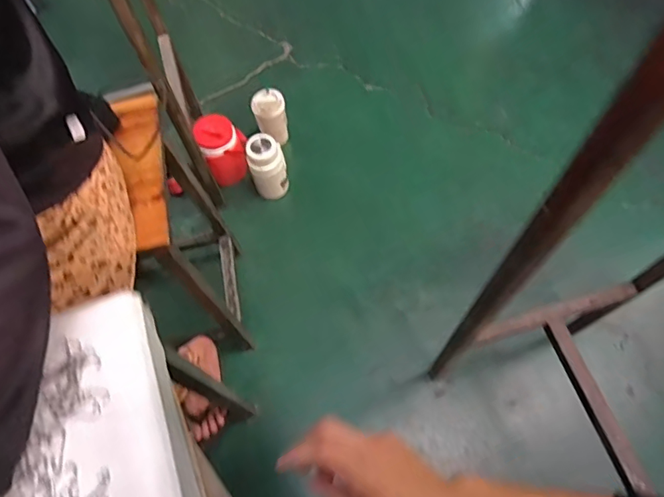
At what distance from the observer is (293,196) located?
4.702 feet

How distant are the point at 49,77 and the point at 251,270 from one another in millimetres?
851

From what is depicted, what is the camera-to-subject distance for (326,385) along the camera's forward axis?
1243mm

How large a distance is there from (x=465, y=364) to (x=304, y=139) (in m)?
0.811

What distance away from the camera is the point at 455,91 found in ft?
5.155

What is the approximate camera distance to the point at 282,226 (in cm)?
139.8

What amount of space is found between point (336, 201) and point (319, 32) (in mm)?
662

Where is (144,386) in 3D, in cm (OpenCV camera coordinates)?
(-18.2, 13.4, 46.7)

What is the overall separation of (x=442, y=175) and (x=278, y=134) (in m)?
0.506

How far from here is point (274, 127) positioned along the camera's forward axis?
1.391m

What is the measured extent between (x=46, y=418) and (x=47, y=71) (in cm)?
36.3

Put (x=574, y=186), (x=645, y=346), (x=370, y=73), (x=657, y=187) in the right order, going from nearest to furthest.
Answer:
1. (x=574, y=186)
2. (x=645, y=346)
3. (x=657, y=187)
4. (x=370, y=73)

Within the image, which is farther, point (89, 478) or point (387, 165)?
point (387, 165)

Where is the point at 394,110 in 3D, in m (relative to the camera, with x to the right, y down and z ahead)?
(0.198, -0.438, 1.527)

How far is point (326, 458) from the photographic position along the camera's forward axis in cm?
34.1

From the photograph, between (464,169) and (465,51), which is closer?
(464,169)

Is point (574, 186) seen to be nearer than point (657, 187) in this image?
Yes

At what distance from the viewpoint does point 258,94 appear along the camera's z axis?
136.4 cm

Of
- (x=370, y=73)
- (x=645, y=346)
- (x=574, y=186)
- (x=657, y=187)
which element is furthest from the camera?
(x=370, y=73)

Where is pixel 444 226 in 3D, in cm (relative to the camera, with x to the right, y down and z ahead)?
(31.9, -6.3, 136.4)

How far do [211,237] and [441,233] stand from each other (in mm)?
630

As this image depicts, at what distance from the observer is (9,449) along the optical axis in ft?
1.264

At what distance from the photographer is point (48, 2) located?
1673 millimetres
